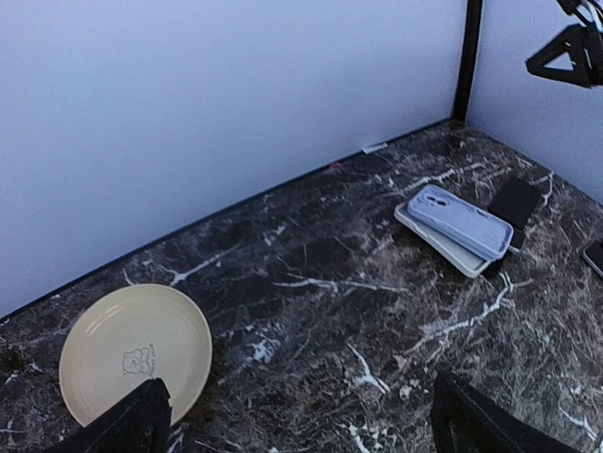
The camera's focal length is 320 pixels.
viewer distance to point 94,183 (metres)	0.39
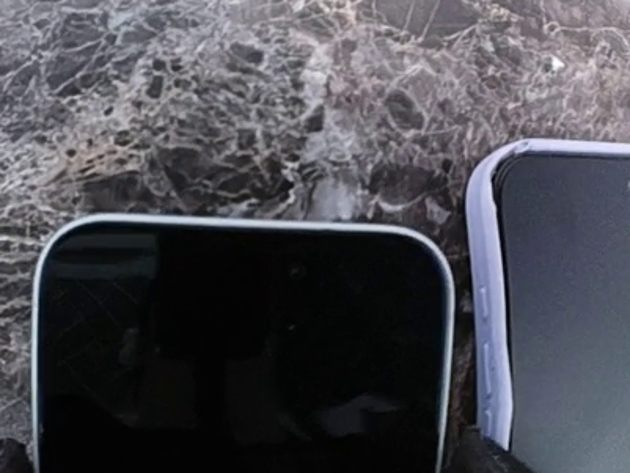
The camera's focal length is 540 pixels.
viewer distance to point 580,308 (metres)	0.11
